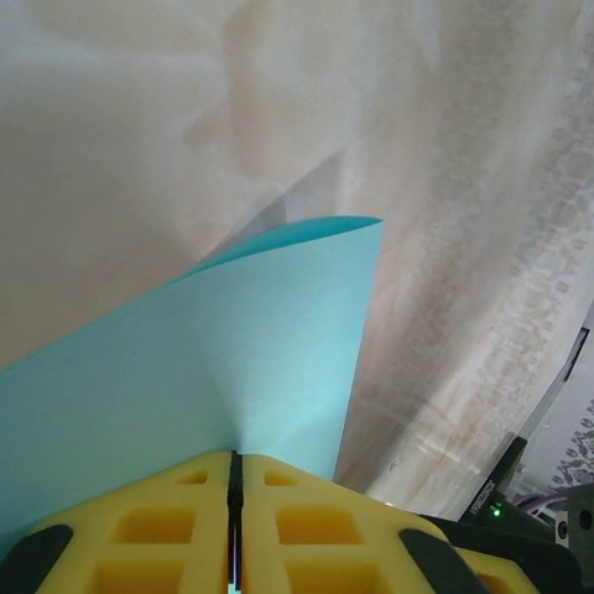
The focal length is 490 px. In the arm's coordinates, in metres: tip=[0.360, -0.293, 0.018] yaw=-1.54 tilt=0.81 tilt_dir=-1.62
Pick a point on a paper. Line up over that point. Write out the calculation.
Paper: at (235, 355)
Where the gripper would land: (225, 470)
Gap right in the image ≈ 0.002 m
Gap up in the image ≈ 0.028 m
Image right, in the arm's axes = (cos(yaw), sin(yaw)) = (cos(-1.54), sin(-1.54)) = (0.031, -1.000)
Image up, in the arm's axes = (-sin(yaw), cos(yaw)) = (1.000, 0.031)
Move = gap right * image right + gap up * image up = 0.002 * (0.031, -1.000) + 0.028 * (1.000, 0.031) = (0.028, -0.001) m
Target = tip + move = (0.360, -0.293) + (0.028, -0.001) = (0.388, -0.294) m
Distance to move = sqrt(0.028^2 + (-0.001)^2) = 0.028 m
Lined up before moving (within 0.02 m)? 0.028 >= 0.02, so no
